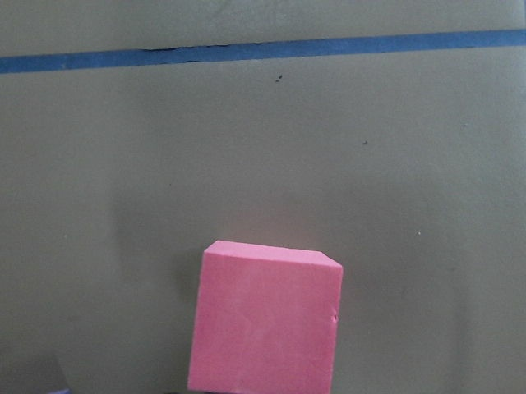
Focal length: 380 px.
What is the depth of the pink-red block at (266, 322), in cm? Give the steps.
Real size ≈ 6.2 cm
Opposite edges: (195, 314), (336, 330)
Size in pixels = √((336 - 195)² + (330 - 314)²) = 142 px
Depth = focal length · real size / size in pixels = 380 · 6.2 / 142 = 16.6 cm
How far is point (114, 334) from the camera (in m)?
0.223
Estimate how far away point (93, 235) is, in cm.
22.5
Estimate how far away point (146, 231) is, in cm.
22.5
